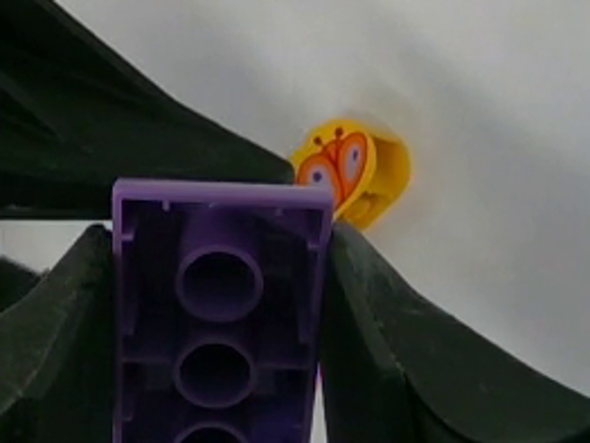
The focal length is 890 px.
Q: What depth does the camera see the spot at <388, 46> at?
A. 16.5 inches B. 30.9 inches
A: A. 16.5 inches
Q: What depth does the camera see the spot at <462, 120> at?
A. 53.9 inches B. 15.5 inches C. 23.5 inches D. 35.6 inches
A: B. 15.5 inches
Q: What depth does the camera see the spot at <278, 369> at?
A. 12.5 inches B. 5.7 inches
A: B. 5.7 inches
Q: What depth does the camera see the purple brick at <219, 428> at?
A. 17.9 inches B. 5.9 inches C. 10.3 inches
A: B. 5.9 inches
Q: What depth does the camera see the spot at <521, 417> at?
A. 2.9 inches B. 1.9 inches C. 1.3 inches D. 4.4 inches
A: A. 2.9 inches
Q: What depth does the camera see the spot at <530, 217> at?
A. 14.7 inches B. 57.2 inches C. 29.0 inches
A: A. 14.7 inches
